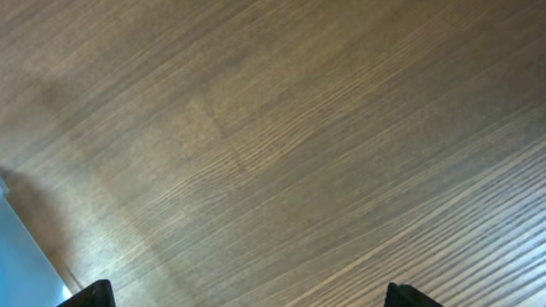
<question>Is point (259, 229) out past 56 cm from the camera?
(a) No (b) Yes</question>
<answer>(a)</answer>
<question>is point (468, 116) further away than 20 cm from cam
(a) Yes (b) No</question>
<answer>(a)</answer>
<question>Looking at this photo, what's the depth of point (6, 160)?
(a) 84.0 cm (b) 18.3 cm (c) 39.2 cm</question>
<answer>(c)</answer>
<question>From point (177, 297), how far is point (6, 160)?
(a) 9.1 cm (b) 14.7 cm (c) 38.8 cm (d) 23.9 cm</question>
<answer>(d)</answer>
